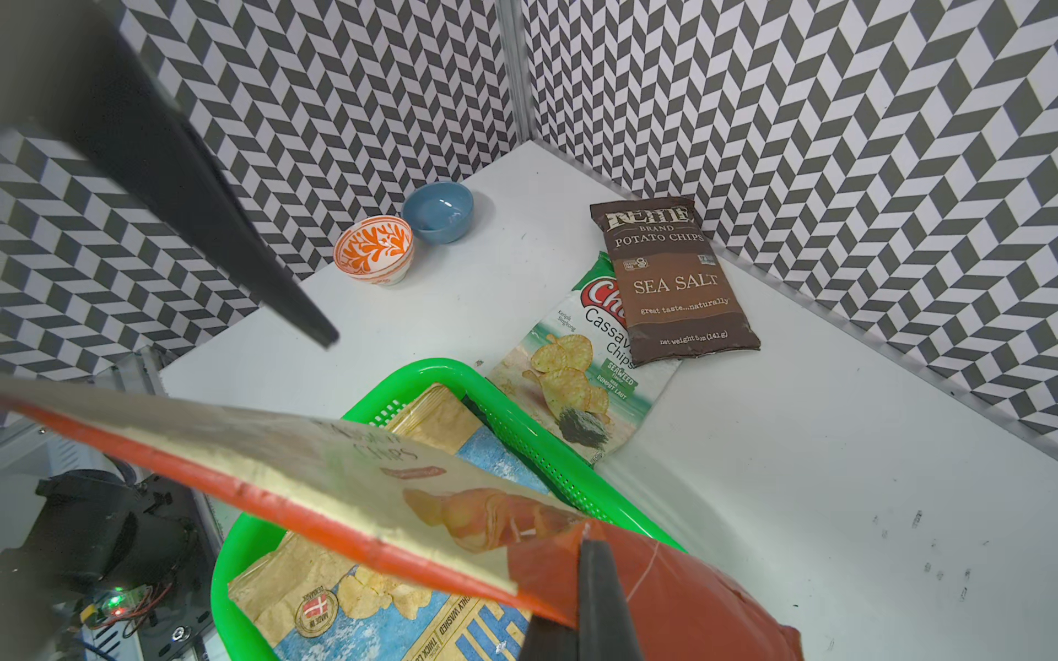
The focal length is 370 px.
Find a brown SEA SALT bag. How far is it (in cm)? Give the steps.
Location: (669, 280)
Edges: (619, 293), (720, 265)
Span in pixels = √((720 − 619)² + (293 − 265)²) = 105 px
Real span ≈ 15.4 cm
Distance from the camera = focal length × real span ÷ span in pixels = 370 × 15.4 ÷ 105 = 54.3 cm
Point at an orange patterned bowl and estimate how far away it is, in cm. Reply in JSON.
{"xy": [375, 249], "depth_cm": 58.7}
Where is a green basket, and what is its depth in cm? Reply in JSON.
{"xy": [225, 574], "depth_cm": 30.3}
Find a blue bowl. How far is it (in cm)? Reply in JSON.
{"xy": [438, 211], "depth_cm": 62.5}
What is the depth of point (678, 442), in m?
0.431
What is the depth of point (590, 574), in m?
0.077
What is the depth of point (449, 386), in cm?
39.2
